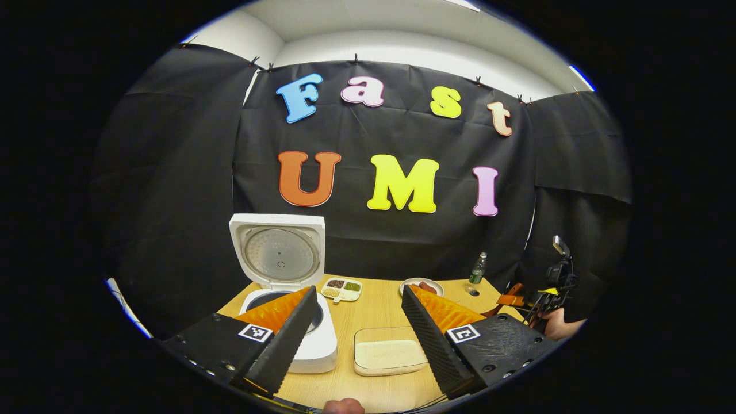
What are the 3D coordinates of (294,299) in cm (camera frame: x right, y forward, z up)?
(-5.3, 11.2, -7.5)

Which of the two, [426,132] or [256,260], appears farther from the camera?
[426,132]

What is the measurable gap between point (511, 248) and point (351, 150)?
3.491ft

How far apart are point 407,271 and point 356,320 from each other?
18.76 inches

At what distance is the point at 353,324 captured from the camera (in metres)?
0.475

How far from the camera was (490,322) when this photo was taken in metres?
0.062

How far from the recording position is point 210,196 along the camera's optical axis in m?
0.633

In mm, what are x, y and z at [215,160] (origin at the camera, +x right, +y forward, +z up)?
(-729, 631, 270)

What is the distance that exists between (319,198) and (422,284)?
25.86 inches

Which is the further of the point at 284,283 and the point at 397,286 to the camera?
the point at 397,286

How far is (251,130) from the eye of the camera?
0.762 metres

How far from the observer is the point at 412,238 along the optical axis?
0.874 meters

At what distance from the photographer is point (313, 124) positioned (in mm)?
806

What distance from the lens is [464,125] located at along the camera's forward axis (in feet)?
2.570

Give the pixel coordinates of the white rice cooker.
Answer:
(316, 349)

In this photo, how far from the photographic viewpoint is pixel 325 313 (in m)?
0.367

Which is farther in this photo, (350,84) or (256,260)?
(350,84)

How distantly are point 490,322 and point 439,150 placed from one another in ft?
2.971
